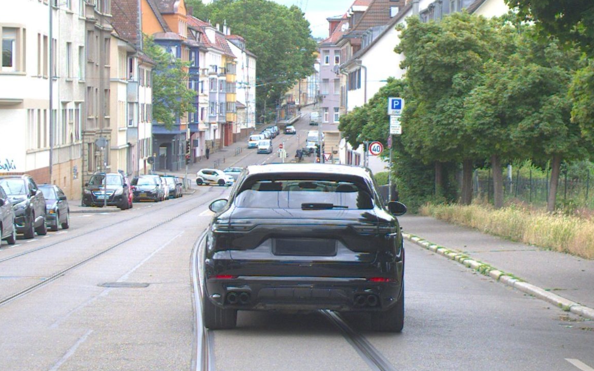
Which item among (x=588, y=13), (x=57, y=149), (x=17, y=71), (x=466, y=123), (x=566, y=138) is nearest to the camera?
(x=588, y=13)

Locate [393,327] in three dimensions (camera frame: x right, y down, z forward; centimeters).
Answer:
(92, 135, 1679)

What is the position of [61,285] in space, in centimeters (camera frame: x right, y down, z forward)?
(-332, 139, 2470)

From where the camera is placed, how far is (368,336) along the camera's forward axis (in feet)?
55.2

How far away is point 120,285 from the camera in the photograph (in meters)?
25.4

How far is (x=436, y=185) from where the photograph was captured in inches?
2669

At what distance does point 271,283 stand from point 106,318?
3590 millimetres

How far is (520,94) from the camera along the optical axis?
1608 inches

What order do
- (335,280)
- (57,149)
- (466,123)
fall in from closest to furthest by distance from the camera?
1. (335,280)
2. (466,123)
3. (57,149)

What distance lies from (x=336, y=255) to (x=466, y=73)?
109ft

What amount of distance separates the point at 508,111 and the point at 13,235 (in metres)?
11.9

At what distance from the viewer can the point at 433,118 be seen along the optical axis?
5104cm

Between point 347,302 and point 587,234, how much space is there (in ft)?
65.7

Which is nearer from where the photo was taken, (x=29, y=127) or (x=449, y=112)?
(x=449, y=112)

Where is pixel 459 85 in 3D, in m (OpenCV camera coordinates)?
(4.55, -2.79, 49.16)

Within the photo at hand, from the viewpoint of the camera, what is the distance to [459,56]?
160 feet

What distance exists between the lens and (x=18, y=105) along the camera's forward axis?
72050mm

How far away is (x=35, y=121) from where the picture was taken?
7262 centimetres

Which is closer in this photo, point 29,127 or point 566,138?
point 566,138

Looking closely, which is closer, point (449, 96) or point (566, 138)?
point (566, 138)

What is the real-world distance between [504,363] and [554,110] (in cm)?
2608

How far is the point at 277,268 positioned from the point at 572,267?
15617 millimetres

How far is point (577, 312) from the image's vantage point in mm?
22460
